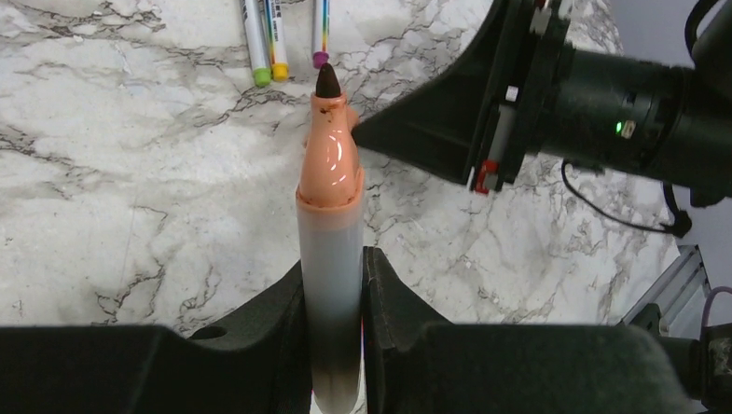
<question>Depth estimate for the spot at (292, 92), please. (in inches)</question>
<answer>10.2 inches.</answer>
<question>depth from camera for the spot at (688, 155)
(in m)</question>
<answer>0.186 metres.</answer>
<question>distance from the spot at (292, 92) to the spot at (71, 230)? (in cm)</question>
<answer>14.4 centimetres.</answer>
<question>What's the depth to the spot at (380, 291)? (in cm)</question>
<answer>9.8 centimetres.</answer>
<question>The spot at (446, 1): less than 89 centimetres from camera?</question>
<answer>Yes.</answer>
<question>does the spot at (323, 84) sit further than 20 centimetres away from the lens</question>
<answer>No.</answer>
